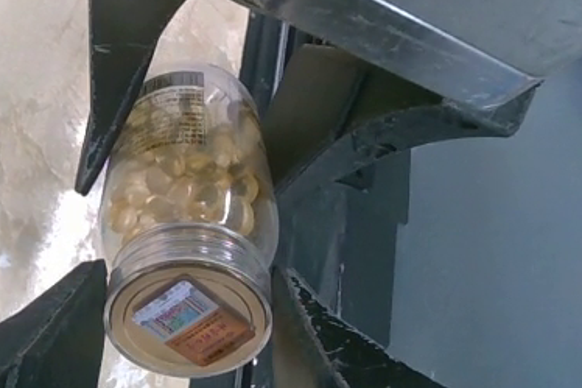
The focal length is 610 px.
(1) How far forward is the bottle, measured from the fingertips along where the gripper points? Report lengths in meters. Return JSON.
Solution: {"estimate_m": 0.014}
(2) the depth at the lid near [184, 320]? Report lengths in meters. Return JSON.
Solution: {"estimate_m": 0.144}
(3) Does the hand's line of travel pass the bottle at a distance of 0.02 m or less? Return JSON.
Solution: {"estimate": true}
